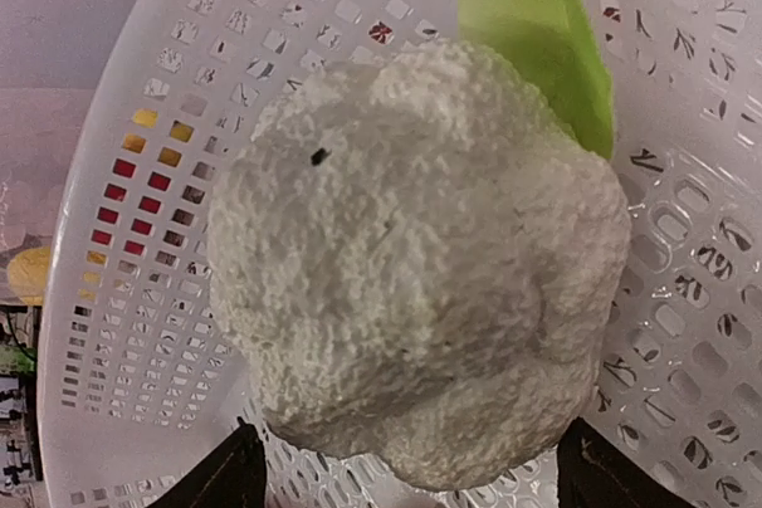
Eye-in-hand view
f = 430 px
end effector move to the white cauliflower at (415,267) (L/R, U/D, F/B): 0.1 cm right, 5.1 cm up and 0.1 cm back
